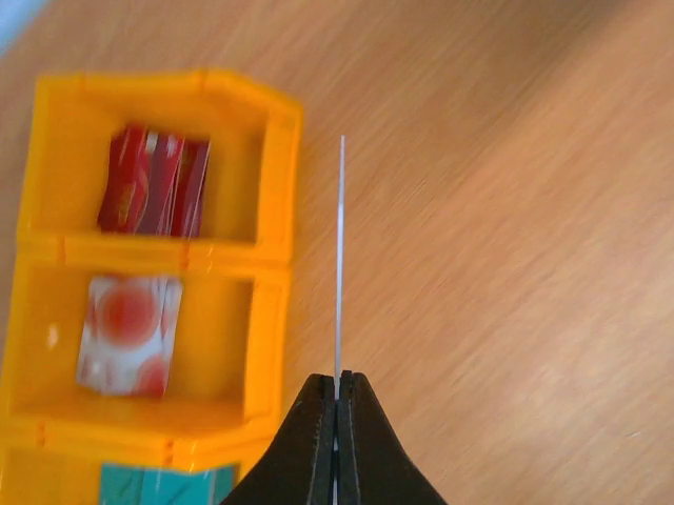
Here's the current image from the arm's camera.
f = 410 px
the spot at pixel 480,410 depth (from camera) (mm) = 302
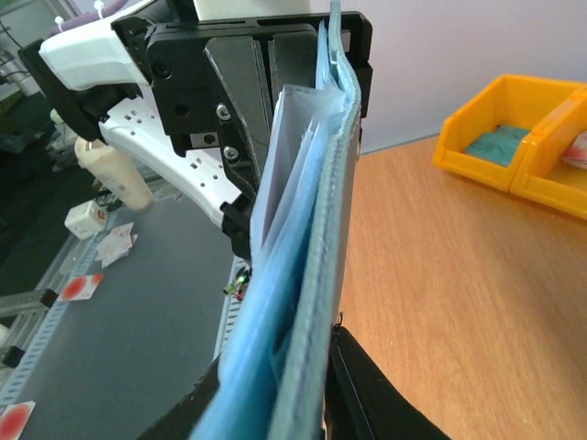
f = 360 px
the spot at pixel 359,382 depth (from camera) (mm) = 64
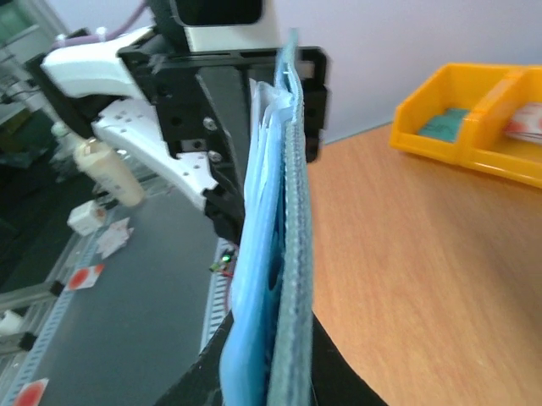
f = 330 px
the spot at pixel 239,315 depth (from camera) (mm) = 68
